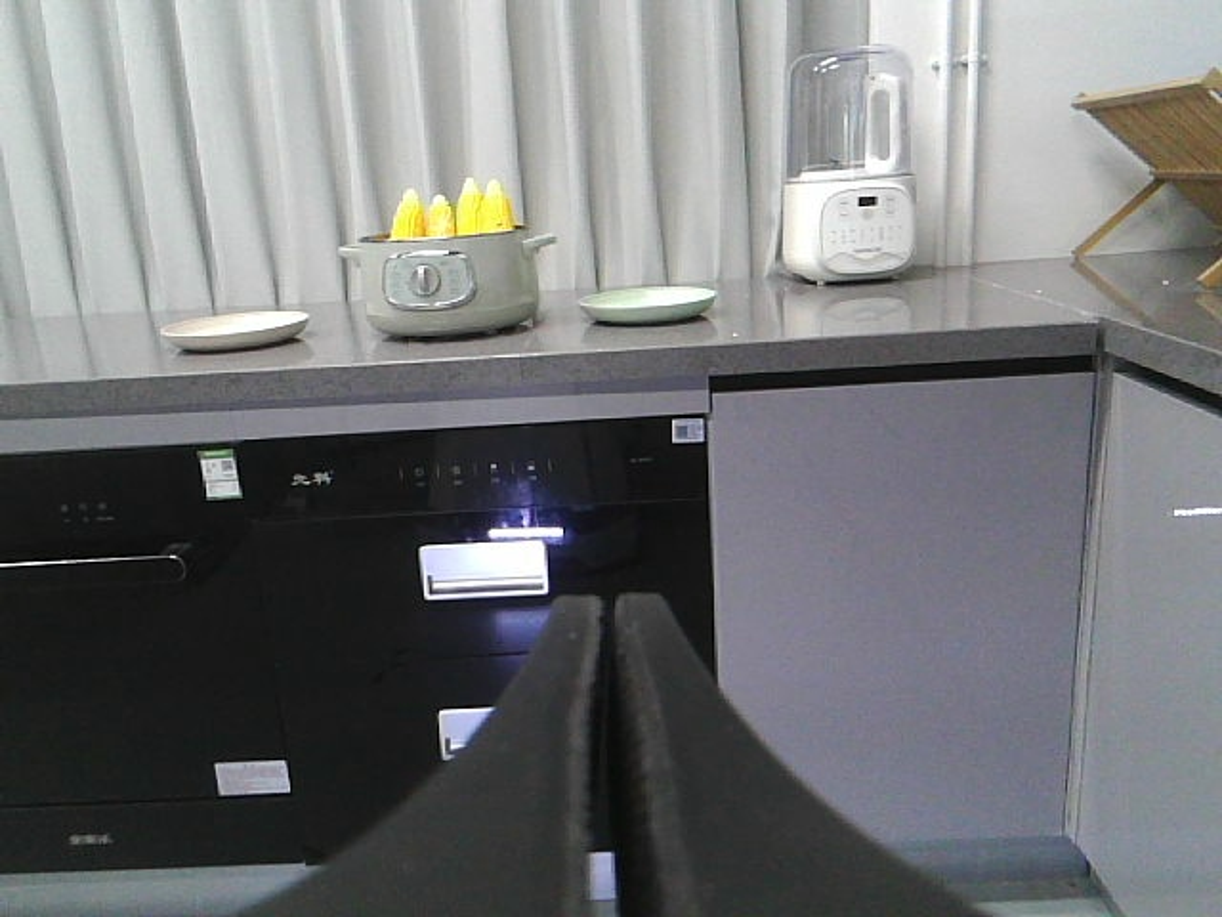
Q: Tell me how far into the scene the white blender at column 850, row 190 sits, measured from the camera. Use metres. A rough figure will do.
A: 1.48 metres.
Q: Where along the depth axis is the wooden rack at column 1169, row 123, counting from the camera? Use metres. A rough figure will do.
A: 1.39 metres.
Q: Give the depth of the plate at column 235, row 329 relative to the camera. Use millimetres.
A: 1365 millimetres.
